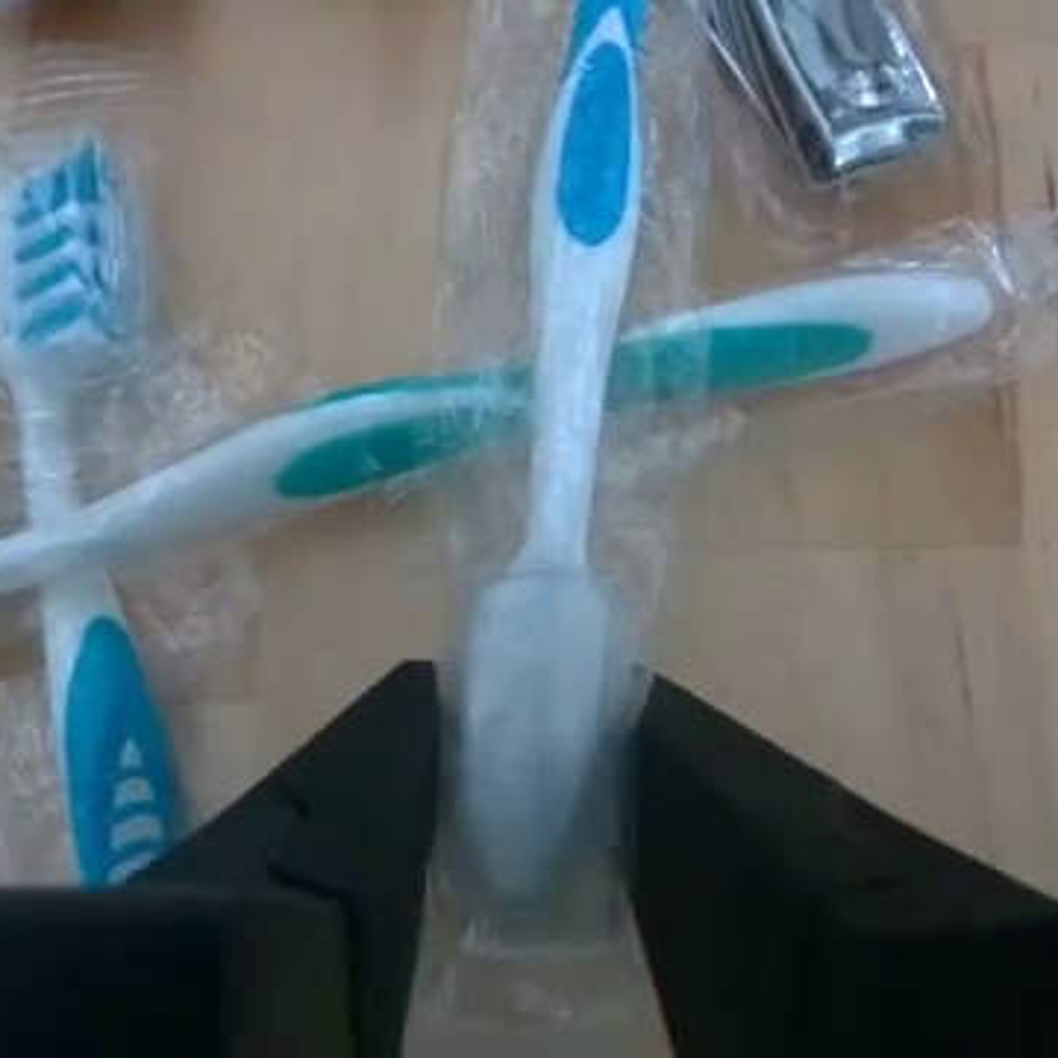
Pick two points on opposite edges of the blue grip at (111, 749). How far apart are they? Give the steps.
Physical span ≈ 1.2 cm
Endpoints: (66, 759), (169, 738)
Apparent span = √((169 − 66)² + (759 − 738)²) = 105 px
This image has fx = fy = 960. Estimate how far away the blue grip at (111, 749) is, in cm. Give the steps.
Depth = focal length × physical span / apparent span = 960 × 1.2 / 105 = 11.0 cm
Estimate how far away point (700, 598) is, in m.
0.114
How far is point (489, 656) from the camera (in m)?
0.094
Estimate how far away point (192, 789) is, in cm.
11.4
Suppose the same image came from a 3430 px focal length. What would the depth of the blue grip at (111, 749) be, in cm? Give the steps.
Depth = focal length × physical span / apparent span = 3430 × 1.2 / 105 = 39.2 cm
